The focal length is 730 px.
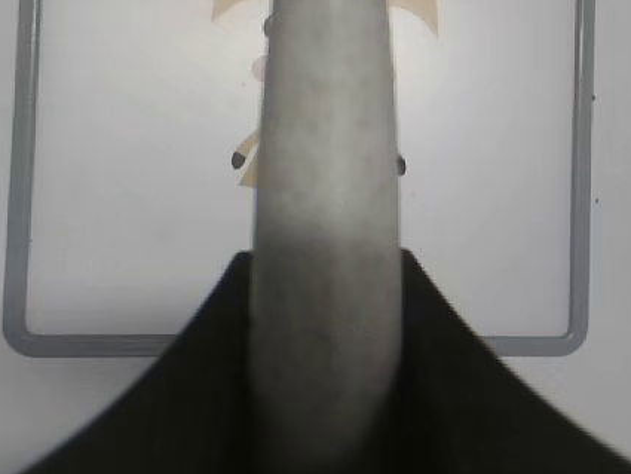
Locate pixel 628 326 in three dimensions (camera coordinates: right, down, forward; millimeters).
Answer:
(124, 35, 292)

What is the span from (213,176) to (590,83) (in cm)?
15.1

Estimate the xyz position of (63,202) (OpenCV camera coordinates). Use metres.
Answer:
(-0.093, -0.013, 0.272)

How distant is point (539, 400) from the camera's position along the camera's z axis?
8.0 cm

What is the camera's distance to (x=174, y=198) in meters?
0.274

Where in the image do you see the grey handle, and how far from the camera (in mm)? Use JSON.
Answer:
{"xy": [327, 174], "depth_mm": 77}

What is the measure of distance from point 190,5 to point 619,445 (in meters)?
0.239

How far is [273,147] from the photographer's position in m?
0.080

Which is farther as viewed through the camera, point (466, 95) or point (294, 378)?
point (466, 95)

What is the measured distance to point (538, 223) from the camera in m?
0.283

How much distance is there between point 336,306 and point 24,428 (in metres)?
0.237

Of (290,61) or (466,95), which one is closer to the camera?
(290,61)

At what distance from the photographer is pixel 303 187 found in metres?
0.078

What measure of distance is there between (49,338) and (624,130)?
0.233 metres

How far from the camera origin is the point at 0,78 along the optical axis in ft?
0.885

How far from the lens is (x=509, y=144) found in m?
0.280

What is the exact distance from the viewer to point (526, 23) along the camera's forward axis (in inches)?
10.88
